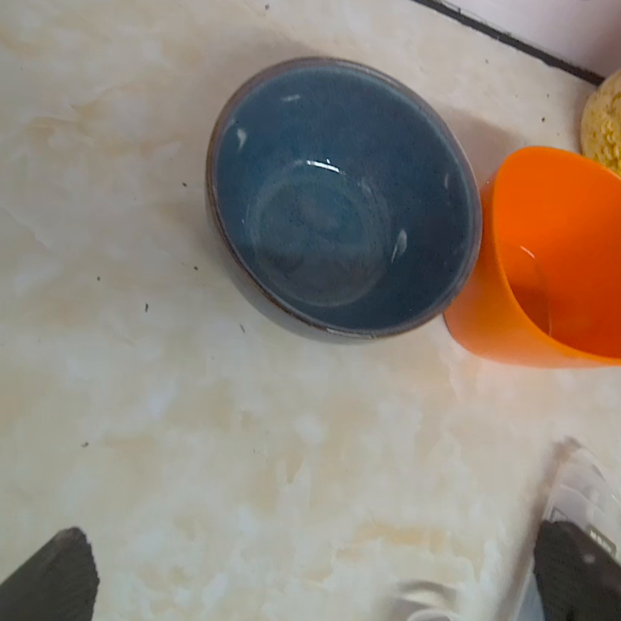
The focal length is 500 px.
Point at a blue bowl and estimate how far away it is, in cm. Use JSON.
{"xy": [346, 214], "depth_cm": 29.7}
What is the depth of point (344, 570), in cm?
24.2
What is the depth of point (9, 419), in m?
0.220
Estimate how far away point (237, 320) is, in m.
0.266
